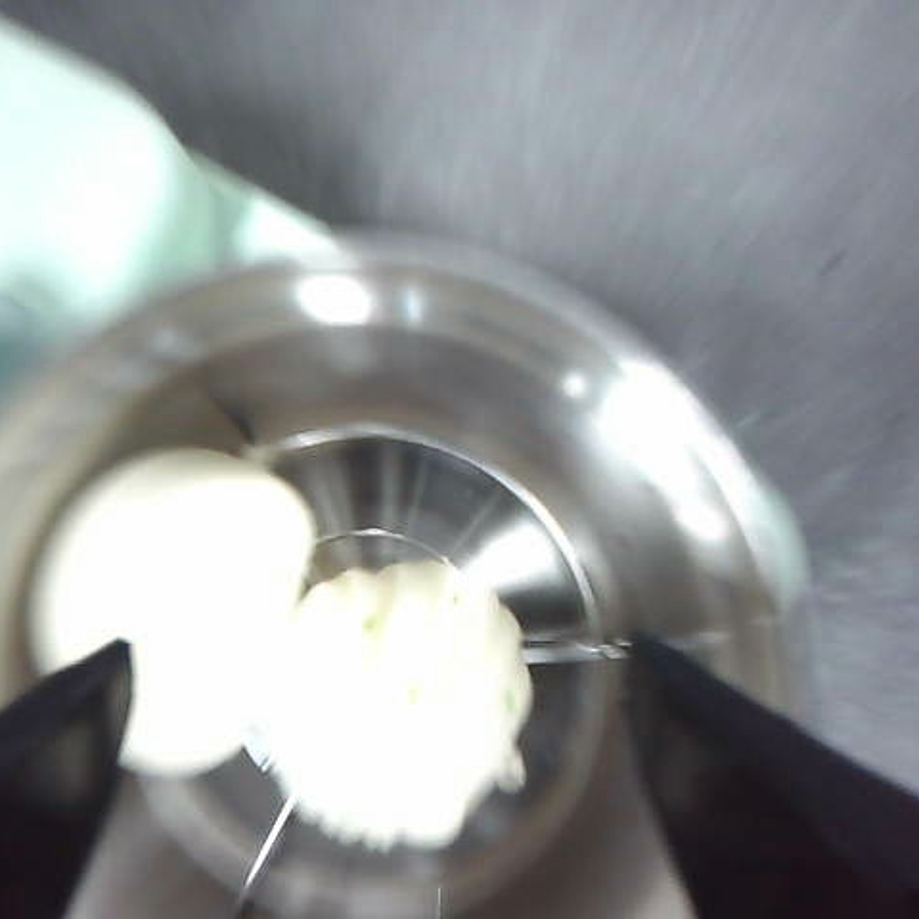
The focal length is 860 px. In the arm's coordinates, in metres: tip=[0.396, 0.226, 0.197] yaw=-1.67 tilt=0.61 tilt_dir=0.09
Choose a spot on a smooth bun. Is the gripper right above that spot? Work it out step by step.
Smooth bun: pixel (179, 592)
Spot straight below the gripper: (407, 661)
Gap right in the image ≈ -0.041 m
Gap up in the image ≈ 0.012 m
Image right, in the arm's axes = (cos(yaw), sin(yaw)) = (cos(-1.67), sin(-1.67)) = (-0.099, -0.995)
Image up, in the arm's axes = (-sin(yaw), cos(yaw)) = (0.995, -0.099)
Move = gap right × image right + gap up × image up = -0.041 × (-0.099, -0.995) + 0.012 × (0.995, -0.099) = (0.016, 0.040) m
New position = tip + move = (0.396, 0.226) + (0.016, 0.040) = (0.412, 0.266) m
Length of the move = √(0.016² + 0.040²) = 0.043 m
Lined up (within 0.02 m)? 0.043 ≥ 0.02, so no
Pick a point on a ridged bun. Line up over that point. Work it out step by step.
Ridged bun: pixel (410, 697)
Spot straight below the gripper: (407, 661)
Gap right in the image ≈ 0.001 m
Gap up in the image ≈ -0.006 m
Image right, in the arm's axes = (cos(yaw), sin(yaw)) = (cos(-1.67), sin(-1.67)) = (-0.099, -0.995)
Image up, in the arm's axes = (-sin(yaw), cos(yaw)) = (0.995, -0.099)
Move = gap right × image right + gap up × image up = 0.001 × (-0.099, -0.995) + (-0.006) × (0.995, -0.099) = (-0.006, 0.000) m
New position = tip + move = (0.396, 0.226) + (-0.006, 0.000) = (0.390, 0.226) m
Length of the move = √((-0.006)² + 0.000²) = 0.006 m
Lined up already (within 0.02 m)? 0.006 < 0.02, so yes
